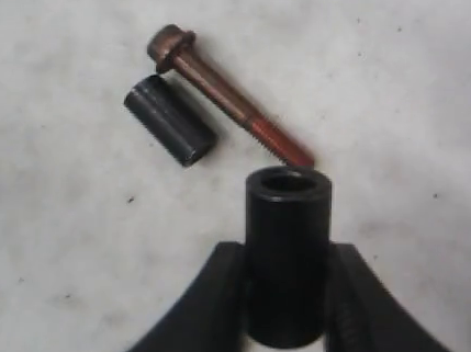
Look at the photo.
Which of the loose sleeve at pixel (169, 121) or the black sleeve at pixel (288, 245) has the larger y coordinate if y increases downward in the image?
the black sleeve
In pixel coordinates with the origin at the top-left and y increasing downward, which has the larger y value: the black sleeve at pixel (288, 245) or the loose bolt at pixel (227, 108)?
the black sleeve
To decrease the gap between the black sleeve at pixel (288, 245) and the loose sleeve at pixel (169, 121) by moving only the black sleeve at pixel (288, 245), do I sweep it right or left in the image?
left
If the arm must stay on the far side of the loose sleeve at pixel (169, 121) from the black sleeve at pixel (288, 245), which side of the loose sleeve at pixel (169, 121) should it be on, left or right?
left
